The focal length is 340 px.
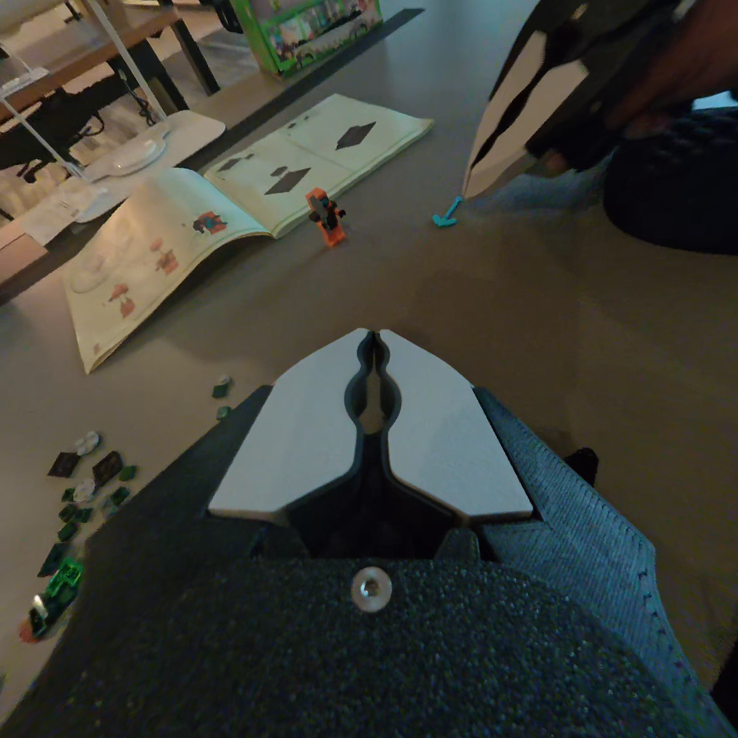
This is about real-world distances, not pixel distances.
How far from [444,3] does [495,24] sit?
0.148m

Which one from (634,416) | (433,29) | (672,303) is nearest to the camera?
(634,416)

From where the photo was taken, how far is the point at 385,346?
0.114 m

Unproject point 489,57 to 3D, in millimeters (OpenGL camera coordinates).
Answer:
(139, 362, -373)

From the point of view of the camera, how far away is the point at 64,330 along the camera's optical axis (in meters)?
0.314

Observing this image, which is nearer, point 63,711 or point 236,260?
point 63,711

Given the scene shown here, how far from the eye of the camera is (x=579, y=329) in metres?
0.191

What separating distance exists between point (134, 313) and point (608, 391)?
0.343m

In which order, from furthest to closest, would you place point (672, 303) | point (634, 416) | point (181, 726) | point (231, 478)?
point (672, 303) > point (634, 416) > point (231, 478) > point (181, 726)

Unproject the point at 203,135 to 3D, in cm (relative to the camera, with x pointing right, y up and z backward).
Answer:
(-22.3, 31.7, -45.0)

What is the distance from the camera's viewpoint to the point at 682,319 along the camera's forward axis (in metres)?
0.179

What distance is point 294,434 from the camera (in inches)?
3.17

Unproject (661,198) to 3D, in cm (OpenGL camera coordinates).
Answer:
(18.0, 10.5, -19.9)

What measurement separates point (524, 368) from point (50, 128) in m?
1.995

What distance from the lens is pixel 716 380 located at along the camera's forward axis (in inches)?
6.35

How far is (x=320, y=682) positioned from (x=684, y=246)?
0.273 meters

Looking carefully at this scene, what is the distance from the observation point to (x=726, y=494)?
141 millimetres

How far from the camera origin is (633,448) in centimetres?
15.7

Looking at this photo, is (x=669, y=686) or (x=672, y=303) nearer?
(x=669, y=686)

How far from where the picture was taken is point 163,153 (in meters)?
0.453

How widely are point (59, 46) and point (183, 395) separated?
197.1 centimetres

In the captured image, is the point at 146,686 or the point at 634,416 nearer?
the point at 146,686

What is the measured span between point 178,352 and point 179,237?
0.110 m
